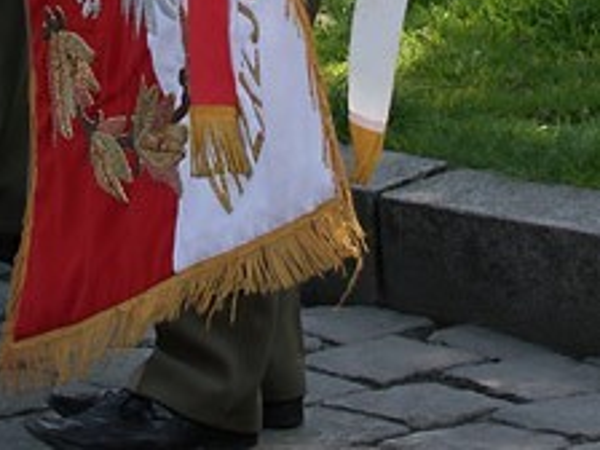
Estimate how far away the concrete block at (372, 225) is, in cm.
1017.6
